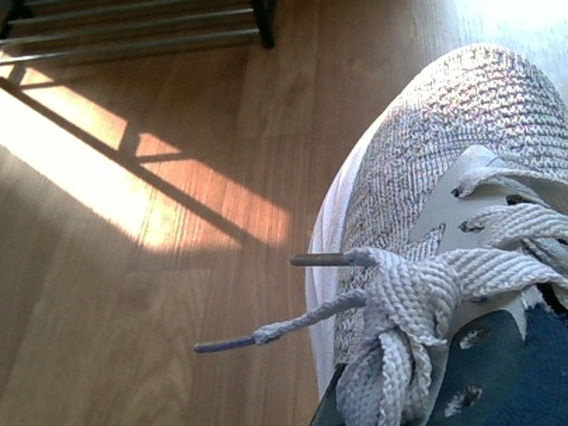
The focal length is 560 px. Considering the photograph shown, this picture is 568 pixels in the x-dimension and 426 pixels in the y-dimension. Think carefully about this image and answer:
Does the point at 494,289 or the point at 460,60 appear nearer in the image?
the point at 494,289

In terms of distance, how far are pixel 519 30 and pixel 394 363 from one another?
34.02 inches

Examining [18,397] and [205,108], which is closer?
[18,397]

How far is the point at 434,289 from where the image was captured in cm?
7.9

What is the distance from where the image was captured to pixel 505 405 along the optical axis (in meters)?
0.064

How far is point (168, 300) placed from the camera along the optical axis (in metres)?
0.651

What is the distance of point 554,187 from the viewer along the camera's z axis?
0.408 feet

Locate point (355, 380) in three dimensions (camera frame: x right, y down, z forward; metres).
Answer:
(0.009, 0.022, 0.072)

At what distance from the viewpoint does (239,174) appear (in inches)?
29.53

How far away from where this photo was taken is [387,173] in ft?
0.529

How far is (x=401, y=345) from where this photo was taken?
74 millimetres

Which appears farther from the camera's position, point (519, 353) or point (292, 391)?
point (292, 391)

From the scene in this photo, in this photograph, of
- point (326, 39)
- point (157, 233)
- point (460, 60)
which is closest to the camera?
point (460, 60)

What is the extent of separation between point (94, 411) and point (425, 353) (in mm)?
585

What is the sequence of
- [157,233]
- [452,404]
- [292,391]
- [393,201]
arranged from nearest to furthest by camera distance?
[452,404], [393,201], [292,391], [157,233]

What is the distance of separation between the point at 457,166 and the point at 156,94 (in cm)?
81.5

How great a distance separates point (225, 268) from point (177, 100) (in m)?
0.337

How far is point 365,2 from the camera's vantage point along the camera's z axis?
94.7 cm

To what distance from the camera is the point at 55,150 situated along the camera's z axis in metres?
0.870

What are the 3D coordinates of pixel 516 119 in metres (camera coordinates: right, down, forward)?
(0.068, -0.027, 0.160)

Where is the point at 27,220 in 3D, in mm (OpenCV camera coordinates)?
(-349, 12, 787)

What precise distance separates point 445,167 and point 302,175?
57.7 cm

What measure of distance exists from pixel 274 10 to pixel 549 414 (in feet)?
3.286
